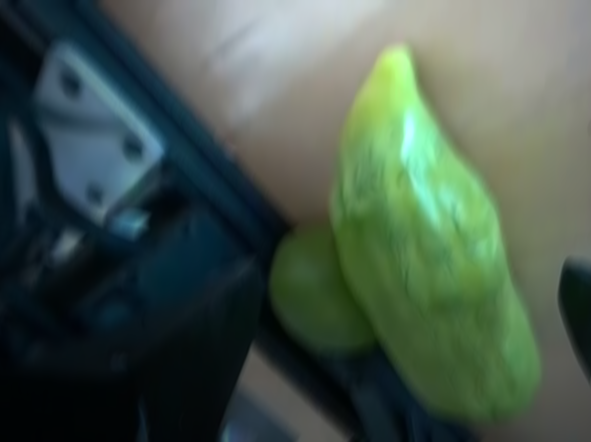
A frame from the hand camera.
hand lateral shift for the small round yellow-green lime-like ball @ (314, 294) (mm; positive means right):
-25
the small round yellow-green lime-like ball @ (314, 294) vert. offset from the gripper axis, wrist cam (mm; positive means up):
-26
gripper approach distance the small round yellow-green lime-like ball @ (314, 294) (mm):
36
